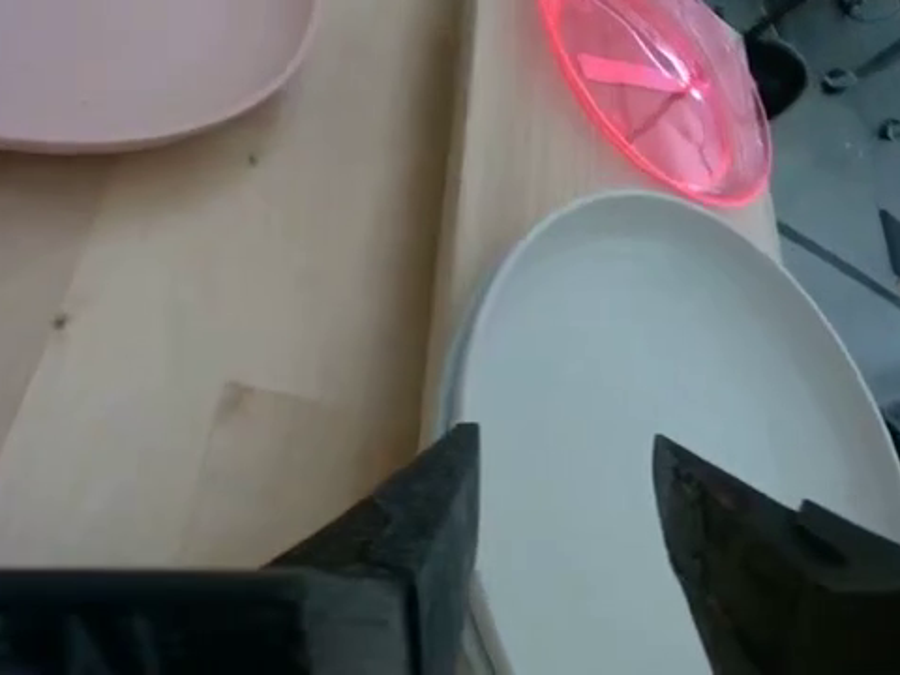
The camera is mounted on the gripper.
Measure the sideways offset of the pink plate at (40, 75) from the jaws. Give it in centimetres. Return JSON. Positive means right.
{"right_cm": -14.8}
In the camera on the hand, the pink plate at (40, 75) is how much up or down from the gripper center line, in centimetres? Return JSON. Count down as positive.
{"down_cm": -6.7}
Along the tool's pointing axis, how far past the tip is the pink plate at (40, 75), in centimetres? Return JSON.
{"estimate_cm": 10.1}
